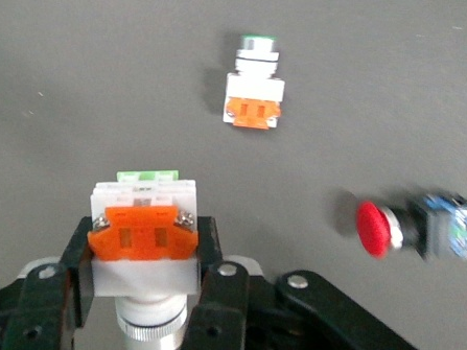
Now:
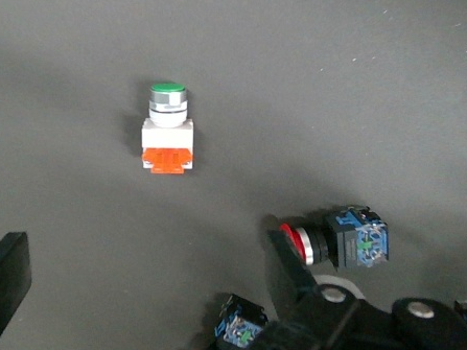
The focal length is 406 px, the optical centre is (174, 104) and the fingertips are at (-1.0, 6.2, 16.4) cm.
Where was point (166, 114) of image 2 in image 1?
[255, 62]
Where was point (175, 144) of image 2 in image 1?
[262, 95]
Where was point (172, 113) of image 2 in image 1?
[262, 62]
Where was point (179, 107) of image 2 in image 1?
[269, 56]
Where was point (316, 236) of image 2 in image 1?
[404, 219]
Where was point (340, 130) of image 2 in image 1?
[435, 103]
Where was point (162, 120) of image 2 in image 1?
[249, 70]
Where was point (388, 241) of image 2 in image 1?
out of view
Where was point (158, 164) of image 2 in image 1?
[241, 117]
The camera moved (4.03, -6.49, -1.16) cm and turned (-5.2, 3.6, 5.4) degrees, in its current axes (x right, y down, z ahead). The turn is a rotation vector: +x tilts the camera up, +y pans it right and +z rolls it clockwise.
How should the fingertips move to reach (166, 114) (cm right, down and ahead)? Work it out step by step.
In image 1: (255, 62)
Lens distortion: small
Without the rotation = (255, 62) rotated by (5.2, -3.6, -5.4) degrees = (224, 19)
Disparity in y = 19 - 114 = -95 px
Pixels from centre = 19 - 104 = -85 px
Depth = (focal length · move down - pixels from centre · move ahead) / disparity = (406 · (-6.49) - (-85) · (-1.16)) / (-95) = (-2634.94 - 98.6) / (-95) = -2733.54 / (-95) = 28.8 cm
Right of the camera = (x - centre x) · depth / focal length = (166 - 174) · 28.8 / 406 = -0.6 cm
Down from the camera = (y - centre y) · depth / focal length = (114 - 104) · 28.8 / 406 = 0.7 cm
From the fingertips = (right, down, depth) - fingertips = (-0.6, 0.7, 28.8) - (-1.0, 6.2, 16.4) = (0.4, -5.5, 12.4) cm
Is that point where the fingertips would close? no
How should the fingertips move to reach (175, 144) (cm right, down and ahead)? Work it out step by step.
In image 1: (262, 95)
Lens distortion: small
Without the rotation = (262, 95) rotated by (5.2, -3.6, -5.4) degrees = (233, 51)
Disparity in y = 51 - 144 = -93 px
Pixels from centre = 51 - 104 = -53 px
Depth = (focal length · move down - pixels from centre · move ahead) / disparity = (406 · (-6.49) - (-53) · (-1.16)) / (-93) = (-2634.94 - 61.48) / (-93) = -2696.42 / (-93) = 29.0 cm
Right of the camera = (x - centre x) · depth / focal length = (175 - 174) · 29.0 / 406 = 0.1 cm
Down from the camera = (y - centre y) · depth / focal length = (144 - 104) · 29.0 / 406 = 2.9 cm
From the fingertips = (right, down, depth) - fingertips = (0.1, 2.9, 29.0) - (-1.0, 6.2, 16.4) = (1.1, -3.3, 12.6) cm
Is that point where the fingertips would close? no
